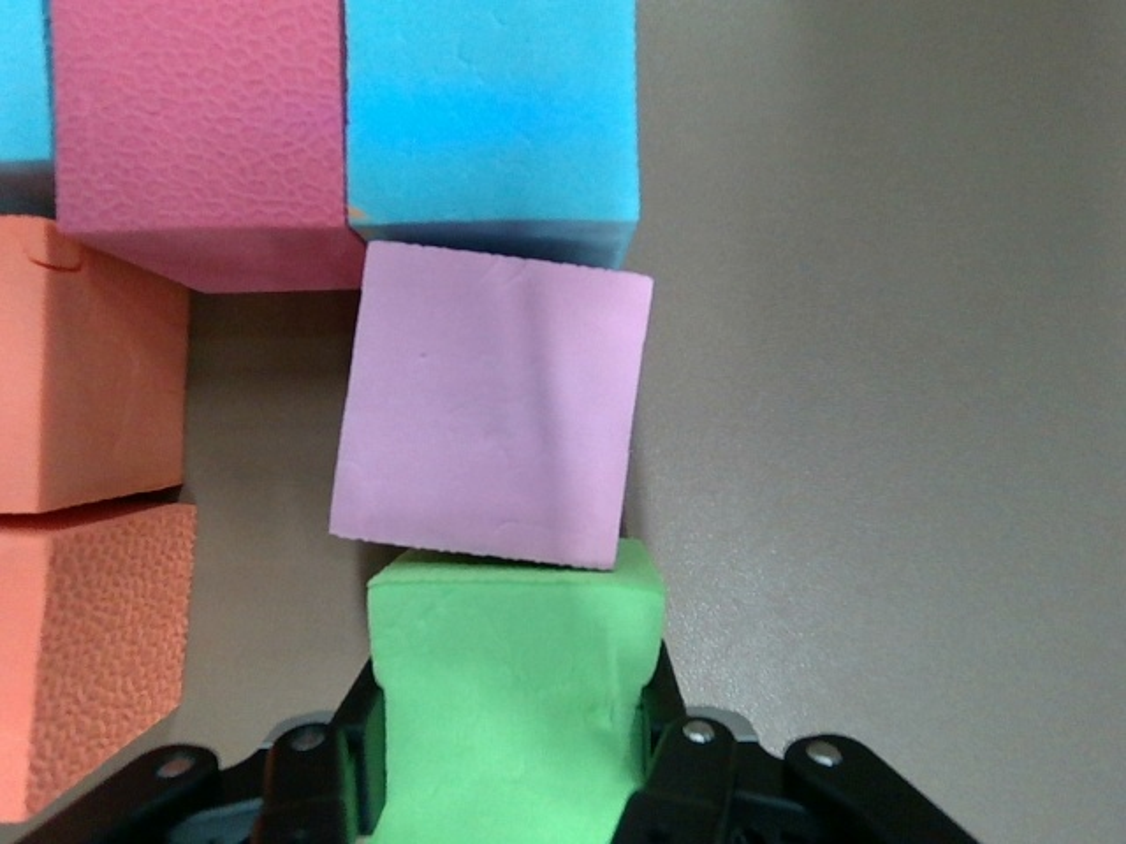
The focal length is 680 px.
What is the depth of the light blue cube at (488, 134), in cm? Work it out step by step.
Actual size ≈ 5.9 cm
Edge pixels: (347, 134), (636, 134)
Size in the image = 636 − 347 = 289 px
Distance from the camera = focal length × actual size ÷ size in the image = 680 × 5.9 ÷ 289 = 13.9 cm
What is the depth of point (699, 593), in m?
0.198
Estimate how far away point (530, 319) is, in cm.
13.9
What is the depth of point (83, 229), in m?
0.139
